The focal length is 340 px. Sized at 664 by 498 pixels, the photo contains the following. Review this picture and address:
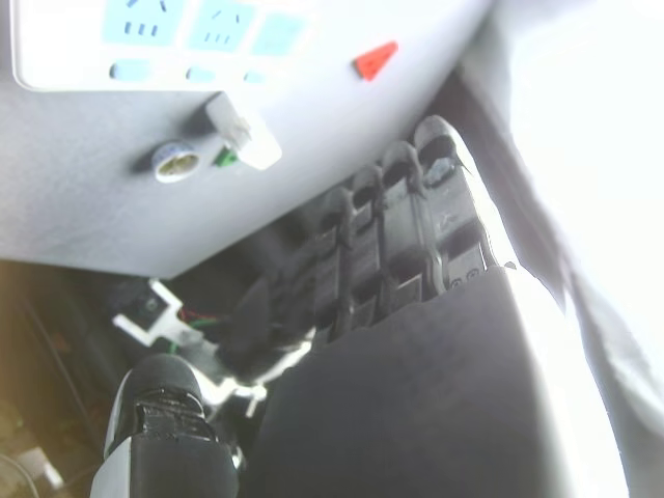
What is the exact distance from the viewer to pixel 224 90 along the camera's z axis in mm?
278

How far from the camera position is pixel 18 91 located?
179mm

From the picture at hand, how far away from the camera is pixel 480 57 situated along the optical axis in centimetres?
52.2

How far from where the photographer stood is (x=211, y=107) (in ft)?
0.933

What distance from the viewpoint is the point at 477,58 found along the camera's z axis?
0.527 meters

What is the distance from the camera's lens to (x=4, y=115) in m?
0.186

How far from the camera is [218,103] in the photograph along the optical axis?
0.925 ft
